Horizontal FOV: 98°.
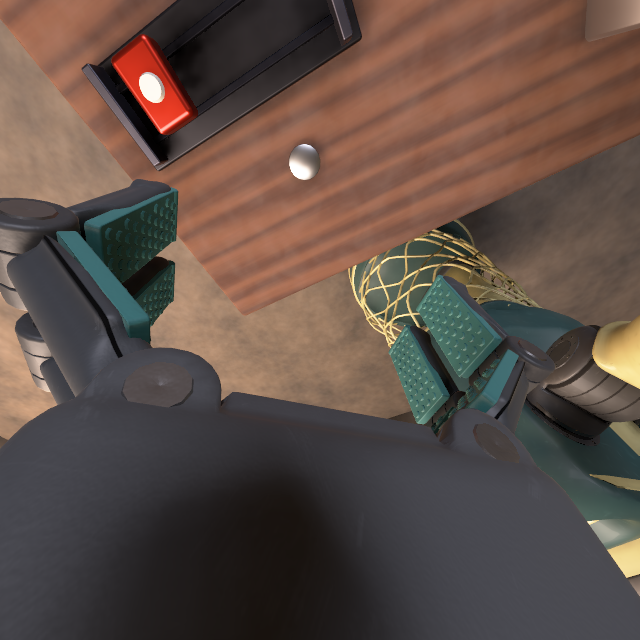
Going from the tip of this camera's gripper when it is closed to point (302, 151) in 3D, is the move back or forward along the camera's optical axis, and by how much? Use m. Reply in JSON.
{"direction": "forward", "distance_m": 0.340}

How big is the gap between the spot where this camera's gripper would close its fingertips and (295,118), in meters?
0.45

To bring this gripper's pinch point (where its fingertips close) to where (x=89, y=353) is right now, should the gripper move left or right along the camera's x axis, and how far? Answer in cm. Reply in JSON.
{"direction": "left", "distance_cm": 2.9}

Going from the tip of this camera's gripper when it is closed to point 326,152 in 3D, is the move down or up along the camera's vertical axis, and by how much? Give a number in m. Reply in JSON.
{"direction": "up", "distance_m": 0.277}

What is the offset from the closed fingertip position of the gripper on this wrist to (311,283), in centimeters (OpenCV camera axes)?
(-1.2, -6.8, 50.3)

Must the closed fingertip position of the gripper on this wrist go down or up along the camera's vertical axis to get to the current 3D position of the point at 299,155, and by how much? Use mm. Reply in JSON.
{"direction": "up", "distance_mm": 266}

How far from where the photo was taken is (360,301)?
1.25 metres

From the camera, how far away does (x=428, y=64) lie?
16.51 inches

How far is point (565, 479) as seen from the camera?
0.41 metres

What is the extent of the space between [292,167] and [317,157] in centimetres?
4.6

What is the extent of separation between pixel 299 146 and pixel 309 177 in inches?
1.96

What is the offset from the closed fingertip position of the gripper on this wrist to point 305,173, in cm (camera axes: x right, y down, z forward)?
(-1.9, -24.4, 35.9)

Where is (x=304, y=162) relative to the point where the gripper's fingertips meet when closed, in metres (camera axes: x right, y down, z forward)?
(-0.020, -0.257, 0.348)

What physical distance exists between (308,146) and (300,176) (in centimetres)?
4.8

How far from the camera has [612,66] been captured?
431 mm

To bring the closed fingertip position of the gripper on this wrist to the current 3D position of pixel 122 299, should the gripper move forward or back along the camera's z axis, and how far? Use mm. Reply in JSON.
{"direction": "back", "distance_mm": 79}

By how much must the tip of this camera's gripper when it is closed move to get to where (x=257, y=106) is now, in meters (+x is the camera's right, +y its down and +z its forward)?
(-0.090, -0.317, 0.301)

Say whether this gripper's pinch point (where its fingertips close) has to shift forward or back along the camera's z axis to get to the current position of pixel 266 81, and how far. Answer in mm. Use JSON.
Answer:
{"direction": "forward", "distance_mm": 283}

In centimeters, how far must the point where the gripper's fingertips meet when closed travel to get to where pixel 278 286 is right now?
51.4

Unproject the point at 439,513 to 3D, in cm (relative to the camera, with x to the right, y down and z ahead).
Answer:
(1.5, 2.4, 3.4)
